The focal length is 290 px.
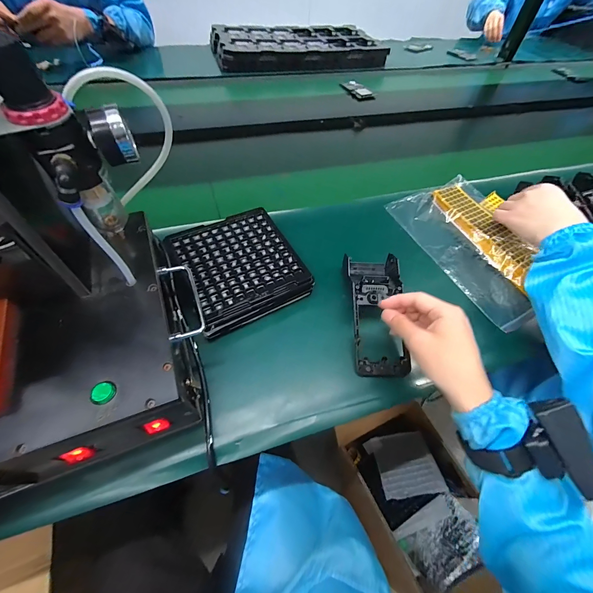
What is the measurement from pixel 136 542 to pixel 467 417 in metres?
0.517

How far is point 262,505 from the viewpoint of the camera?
0.466m

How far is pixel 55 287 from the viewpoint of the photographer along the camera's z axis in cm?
28.2

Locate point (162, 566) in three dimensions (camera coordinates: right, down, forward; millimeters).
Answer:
(-205, 412, 439)

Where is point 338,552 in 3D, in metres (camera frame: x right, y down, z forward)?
(0.060, 0.366, 0.412)

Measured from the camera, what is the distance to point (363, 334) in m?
0.378

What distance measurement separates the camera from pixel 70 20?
0.766 m

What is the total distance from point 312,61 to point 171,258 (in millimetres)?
939

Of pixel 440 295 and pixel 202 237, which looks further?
pixel 440 295

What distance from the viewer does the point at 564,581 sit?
0.227 metres

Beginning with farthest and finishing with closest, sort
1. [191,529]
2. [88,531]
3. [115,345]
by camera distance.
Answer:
[191,529], [88,531], [115,345]

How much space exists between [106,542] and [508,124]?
6.063 feet

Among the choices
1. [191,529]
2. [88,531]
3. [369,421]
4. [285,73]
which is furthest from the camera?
[285,73]

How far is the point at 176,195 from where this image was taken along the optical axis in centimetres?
50.4

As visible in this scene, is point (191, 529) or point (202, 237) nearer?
point (202, 237)

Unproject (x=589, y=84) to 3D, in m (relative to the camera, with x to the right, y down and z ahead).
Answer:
(1.167, -0.844, 1.148)

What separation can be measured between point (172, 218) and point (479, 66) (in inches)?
53.22

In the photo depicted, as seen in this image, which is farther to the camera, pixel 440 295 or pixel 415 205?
pixel 415 205

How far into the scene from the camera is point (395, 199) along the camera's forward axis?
560 mm

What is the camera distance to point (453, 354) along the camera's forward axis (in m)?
0.272

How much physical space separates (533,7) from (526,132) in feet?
1.458

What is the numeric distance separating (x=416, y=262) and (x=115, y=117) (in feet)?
1.441

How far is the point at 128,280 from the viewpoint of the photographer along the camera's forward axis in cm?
28.3
